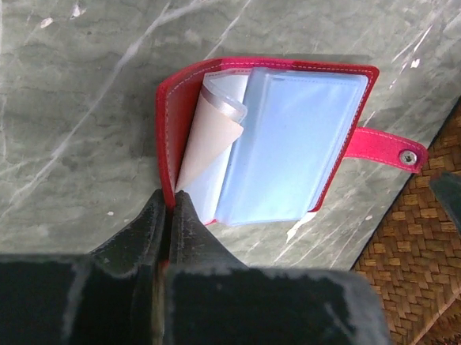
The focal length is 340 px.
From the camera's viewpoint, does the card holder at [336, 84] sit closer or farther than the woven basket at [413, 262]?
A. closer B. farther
A. closer
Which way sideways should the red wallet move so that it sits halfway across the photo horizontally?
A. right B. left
B. left
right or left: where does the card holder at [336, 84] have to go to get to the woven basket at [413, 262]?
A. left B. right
B. right
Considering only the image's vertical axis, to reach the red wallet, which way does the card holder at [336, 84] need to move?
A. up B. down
B. down
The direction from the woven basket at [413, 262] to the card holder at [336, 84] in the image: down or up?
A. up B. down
A. up
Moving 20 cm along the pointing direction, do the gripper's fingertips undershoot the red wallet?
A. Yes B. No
B. No
